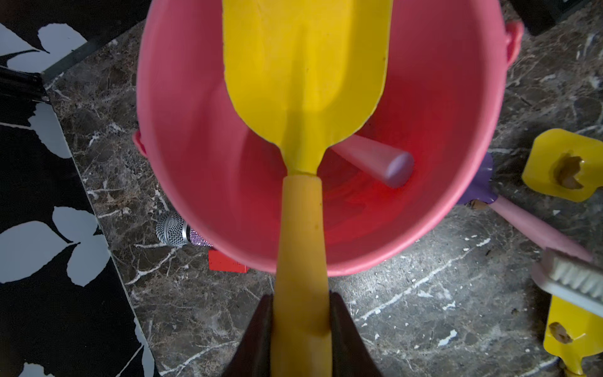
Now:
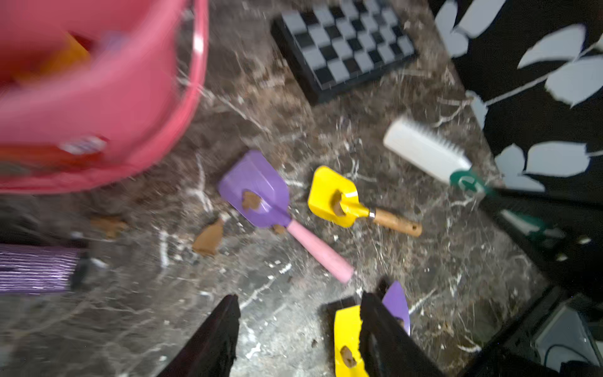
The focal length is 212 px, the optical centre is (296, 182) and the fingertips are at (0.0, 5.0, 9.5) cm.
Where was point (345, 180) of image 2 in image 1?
[585, 141]
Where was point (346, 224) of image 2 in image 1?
[579, 198]
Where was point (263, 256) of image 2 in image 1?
[458, 230]
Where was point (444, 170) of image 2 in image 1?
out of view
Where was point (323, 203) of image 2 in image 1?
[542, 173]
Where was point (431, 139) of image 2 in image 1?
out of view
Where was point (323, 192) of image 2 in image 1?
[546, 160]
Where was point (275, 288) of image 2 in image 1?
[470, 260]
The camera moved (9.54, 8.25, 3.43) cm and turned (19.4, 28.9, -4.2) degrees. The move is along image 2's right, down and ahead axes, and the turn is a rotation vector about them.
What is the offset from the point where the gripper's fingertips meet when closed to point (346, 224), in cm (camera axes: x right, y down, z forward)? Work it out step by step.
In image 1: (579, 198)
Lens distortion: small
With the camera's turn undone = (579, 198) rotated by (-19.4, -28.9, 4.2) degrees = (398, 268)
Shift in x = 398 - 346 = 52 px
Pixels from centre = 398 - 296 = 102 px
Depth = (focal length × move right - pixels from centre × move ahead) / shift = (212 × 9.54 - 102 × 3.43) / 52 = (2022.48 - 349.86) / 52 = 1672.62 / 52 = 32.2 cm
Right of the camera ≈ 7.7 cm
Down from the camera ≈ 5.9 cm
Offset = (right, down, depth) - fingertips = (7.7, 5.9, 32.2) - (0.0, 5.0, 9.5) = (7.7, 0.9, 22.7) cm
Is that point where the fingertips would close? no
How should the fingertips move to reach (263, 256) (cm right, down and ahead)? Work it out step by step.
In image 1: (458, 230)
Lens distortion: small
With the camera's turn undone = (458, 230) rotated by (-19.4, -28.9, 4.2) degrees = (332, 303)
Shift in x = 332 - 263 = 69 px
Pixels from centre = 332 - 296 = 36 px
Depth = (focal length × move right - pixels from centre × move ahead) / shift = (212 × 9.54 - 36 × 3.43) / 69 = (2022.48 - 123.48) / 69 = 1899 / 69 = 27.5 cm
Right of the camera ≈ -4.2 cm
Down from the camera ≈ 9.0 cm
Offset = (right, down, depth) - fingertips = (-4.2, 9.0, 27.5) - (0.0, 5.0, 9.5) = (-4.2, 4.0, 18.0) cm
Is that point where the fingertips would close? no
